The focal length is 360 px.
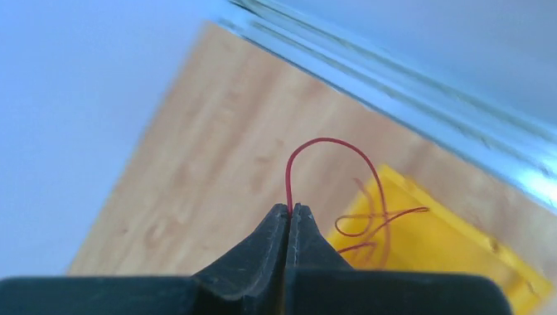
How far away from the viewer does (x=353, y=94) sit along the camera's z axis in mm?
513

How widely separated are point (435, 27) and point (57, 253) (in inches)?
29.27

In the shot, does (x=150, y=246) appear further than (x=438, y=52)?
Yes

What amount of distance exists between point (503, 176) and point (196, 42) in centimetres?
52.5

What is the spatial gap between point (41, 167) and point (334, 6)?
0.516m

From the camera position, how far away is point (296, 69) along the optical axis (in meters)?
0.564

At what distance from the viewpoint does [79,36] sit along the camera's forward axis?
525 mm

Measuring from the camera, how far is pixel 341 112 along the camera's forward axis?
50.1 centimetres

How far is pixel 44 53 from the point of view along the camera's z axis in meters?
0.511

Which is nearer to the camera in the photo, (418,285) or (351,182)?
(418,285)

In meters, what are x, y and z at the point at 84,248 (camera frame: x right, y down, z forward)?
(-0.388, 0.182, 0.728)

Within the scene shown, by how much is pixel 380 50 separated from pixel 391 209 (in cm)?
22.2

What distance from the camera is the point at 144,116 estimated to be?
658mm

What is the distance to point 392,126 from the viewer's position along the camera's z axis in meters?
0.455

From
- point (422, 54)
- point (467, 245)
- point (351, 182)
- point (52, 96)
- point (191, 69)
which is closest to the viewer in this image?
point (467, 245)

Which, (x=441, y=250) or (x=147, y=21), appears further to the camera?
(x=147, y=21)

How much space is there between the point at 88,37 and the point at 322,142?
1.213 feet

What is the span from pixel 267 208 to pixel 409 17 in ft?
1.027

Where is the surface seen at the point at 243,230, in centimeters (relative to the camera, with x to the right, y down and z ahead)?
(-5.2, 11.1, 53.9)

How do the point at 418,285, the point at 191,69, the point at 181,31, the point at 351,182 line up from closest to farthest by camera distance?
the point at 418,285 < the point at 351,182 < the point at 181,31 < the point at 191,69

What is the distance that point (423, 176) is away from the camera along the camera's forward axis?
1.371ft

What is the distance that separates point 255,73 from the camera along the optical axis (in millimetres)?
609

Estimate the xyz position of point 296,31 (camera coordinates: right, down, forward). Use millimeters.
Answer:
(32, -216, 615)
